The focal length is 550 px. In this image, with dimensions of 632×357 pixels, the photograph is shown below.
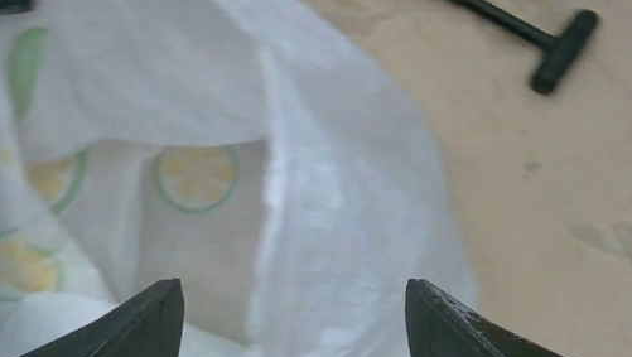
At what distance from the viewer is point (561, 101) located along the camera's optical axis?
431 mm

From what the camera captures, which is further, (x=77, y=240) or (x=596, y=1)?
(x=596, y=1)

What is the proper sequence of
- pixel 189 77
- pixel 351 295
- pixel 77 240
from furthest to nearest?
pixel 77 240
pixel 189 77
pixel 351 295

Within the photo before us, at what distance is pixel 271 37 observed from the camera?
207mm

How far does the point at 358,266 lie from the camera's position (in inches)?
9.08

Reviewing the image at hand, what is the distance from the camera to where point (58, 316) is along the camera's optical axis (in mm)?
317

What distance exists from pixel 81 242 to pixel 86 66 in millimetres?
131

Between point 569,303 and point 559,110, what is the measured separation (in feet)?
0.485

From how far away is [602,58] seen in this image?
441 millimetres

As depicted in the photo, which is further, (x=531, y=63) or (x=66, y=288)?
(x=531, y=63)

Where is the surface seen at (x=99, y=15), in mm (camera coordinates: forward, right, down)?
(267, -107, -80)

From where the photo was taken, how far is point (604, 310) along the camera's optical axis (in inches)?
14.84

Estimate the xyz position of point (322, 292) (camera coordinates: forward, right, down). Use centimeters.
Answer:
(22.3, 0.2, 4.6)

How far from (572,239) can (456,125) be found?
118 mm

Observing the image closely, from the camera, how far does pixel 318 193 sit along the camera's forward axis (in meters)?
0.219

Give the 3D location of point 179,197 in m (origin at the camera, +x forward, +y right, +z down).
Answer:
(0.427, -0.107, 0.015)

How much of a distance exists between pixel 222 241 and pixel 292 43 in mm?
227

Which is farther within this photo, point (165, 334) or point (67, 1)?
point (67, 1)

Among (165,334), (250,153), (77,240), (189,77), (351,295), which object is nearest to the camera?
(165,334)

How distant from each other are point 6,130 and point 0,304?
0.338ft

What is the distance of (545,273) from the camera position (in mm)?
388

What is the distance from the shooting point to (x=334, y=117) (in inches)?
9.26

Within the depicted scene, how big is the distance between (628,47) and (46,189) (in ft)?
1.473
